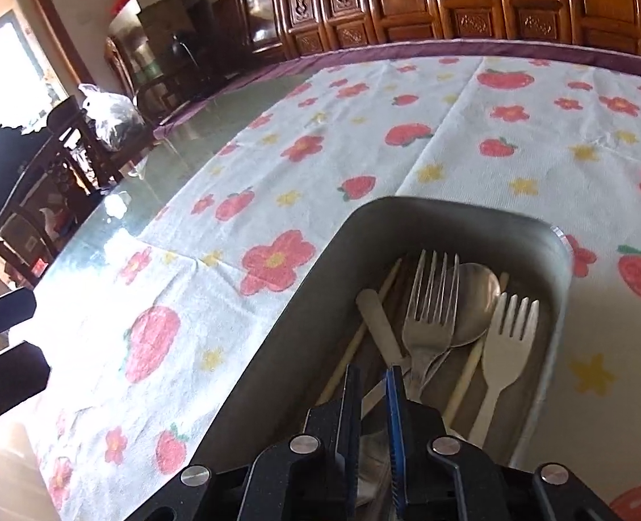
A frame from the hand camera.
Q1. distance camera pixel (369, 192)
A. 476mm
B. 300mm
A1. B.

Q2. Where along the depth axis is pixel (466, 53), counting from the camera?
A. 1210mm
B. 805mm
A2. B.

Q3. Say how far pixel (635, 95) is from pixel (304, 476).
A. 533mm
B. 2434mm
C. 1138mm
A3. A.

